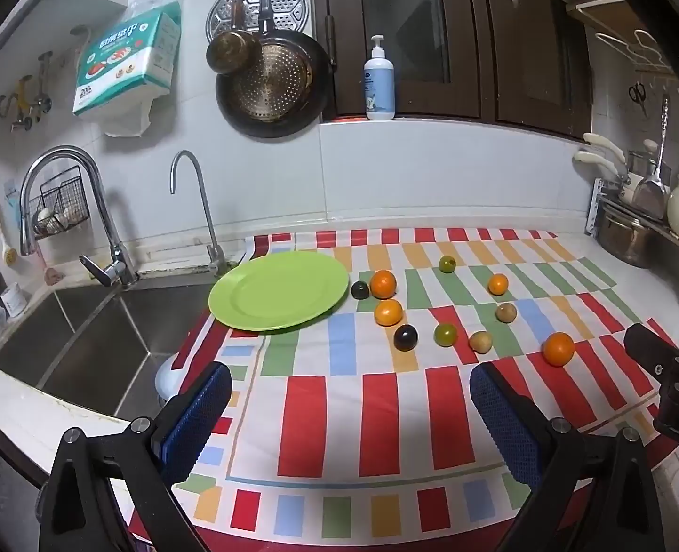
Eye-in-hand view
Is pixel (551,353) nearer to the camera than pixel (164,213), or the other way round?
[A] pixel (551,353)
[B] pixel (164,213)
A
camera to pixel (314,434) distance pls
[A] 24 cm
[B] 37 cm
A
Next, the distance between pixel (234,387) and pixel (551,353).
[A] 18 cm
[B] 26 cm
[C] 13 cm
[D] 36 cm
D
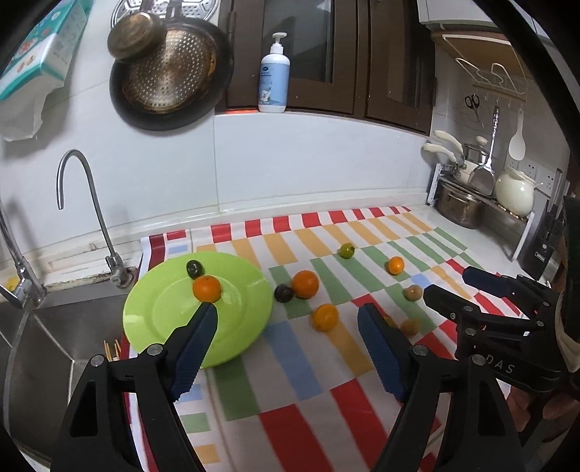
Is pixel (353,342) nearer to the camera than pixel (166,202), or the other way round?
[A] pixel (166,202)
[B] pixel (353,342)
B
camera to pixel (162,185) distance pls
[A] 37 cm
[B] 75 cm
A
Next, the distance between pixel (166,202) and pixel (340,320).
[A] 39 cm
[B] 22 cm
A
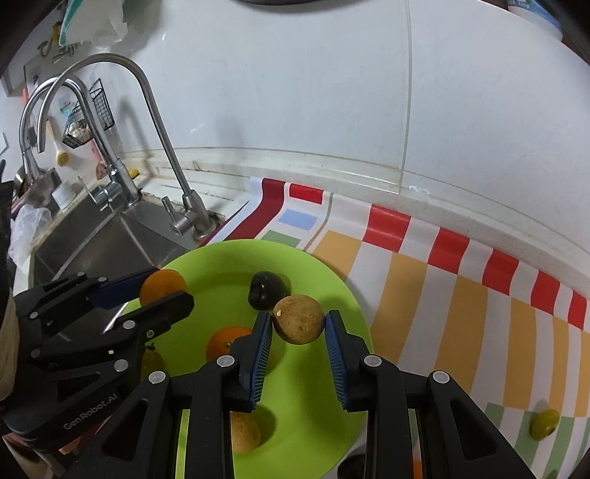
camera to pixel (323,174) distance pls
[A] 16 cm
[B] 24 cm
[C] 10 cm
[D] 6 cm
B
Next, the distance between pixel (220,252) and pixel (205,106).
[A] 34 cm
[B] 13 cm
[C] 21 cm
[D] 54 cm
C
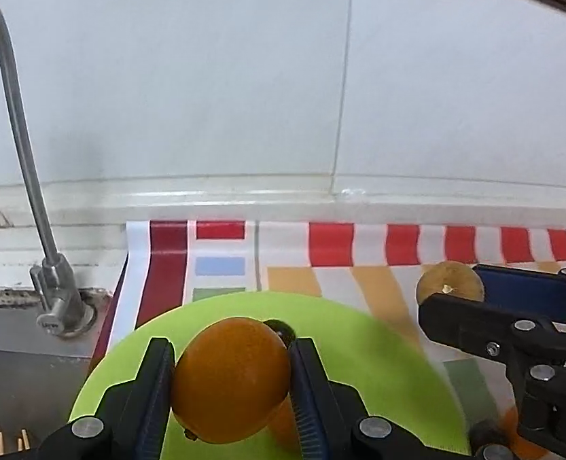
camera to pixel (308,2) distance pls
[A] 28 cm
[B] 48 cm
A
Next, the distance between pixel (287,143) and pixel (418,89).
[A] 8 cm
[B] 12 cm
B
